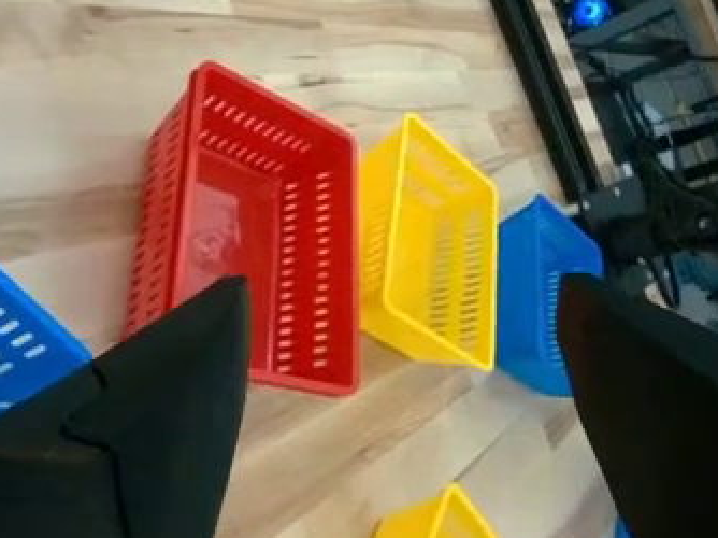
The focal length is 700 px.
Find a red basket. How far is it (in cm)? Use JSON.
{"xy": [250, 192], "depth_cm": 42.8}
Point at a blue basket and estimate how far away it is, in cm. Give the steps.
Pixel: (551, 250)
Opposite edges: (546, 392), (552, 205)
Span in pixels = sqrt((552 - 546)^2 + (392 - 205)^2) = 187 px
Actual span ≈ 15.5 cm
Depth = focal length * actual span / span in pixels = 700 * 15.5 / 187 = 58.0 cm
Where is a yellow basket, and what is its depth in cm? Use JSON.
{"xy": [426, 196], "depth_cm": 55.1}
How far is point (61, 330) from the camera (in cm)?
25.8
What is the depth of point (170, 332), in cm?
8.3
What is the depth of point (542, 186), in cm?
74.4
